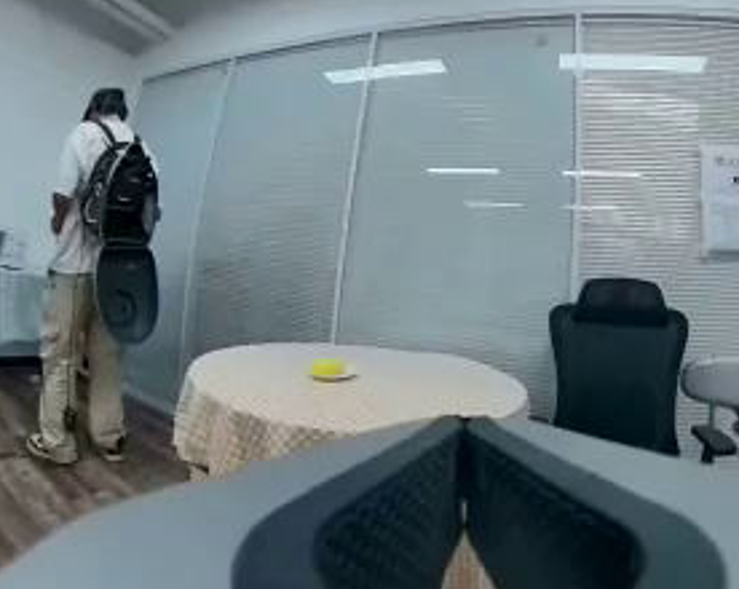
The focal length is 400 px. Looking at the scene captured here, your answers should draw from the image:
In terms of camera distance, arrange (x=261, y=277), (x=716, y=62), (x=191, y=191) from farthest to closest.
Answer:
1. (x=191, y=191)
2. (x=261, y=277)
3. (x=716, y=62)

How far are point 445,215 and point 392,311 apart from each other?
505 mm

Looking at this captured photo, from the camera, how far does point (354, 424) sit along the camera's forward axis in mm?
825

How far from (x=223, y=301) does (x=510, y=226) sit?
1635 millimetres

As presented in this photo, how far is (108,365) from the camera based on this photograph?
6.010 feet

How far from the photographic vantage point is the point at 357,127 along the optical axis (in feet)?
6.439

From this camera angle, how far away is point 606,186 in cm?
142.8

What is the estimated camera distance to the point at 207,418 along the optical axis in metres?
0.887

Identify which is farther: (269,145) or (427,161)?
(269,145)

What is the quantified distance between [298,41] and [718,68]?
226.4 cm

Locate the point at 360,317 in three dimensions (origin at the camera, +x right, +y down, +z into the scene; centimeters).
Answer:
(-4.5, 10.9, 194.4)

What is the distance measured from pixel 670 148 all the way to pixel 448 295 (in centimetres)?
115.7

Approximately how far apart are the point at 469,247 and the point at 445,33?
112.9 cm

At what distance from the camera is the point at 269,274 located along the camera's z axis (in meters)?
2.189

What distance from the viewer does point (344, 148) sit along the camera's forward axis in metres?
1.995

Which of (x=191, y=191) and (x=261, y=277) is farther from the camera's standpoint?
(x=191, y=191)

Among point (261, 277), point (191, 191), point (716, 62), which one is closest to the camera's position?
point (716, 62)

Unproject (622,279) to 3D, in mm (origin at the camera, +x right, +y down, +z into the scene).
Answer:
(914, -29, 1291)

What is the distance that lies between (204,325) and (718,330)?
259.3 cm

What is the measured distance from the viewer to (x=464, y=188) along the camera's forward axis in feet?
5.623

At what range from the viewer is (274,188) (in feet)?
7.180

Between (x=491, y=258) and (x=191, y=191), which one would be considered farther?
(x=191, y=191)

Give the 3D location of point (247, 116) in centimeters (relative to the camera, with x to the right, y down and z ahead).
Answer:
(-77.2, -105.4, 230.6)
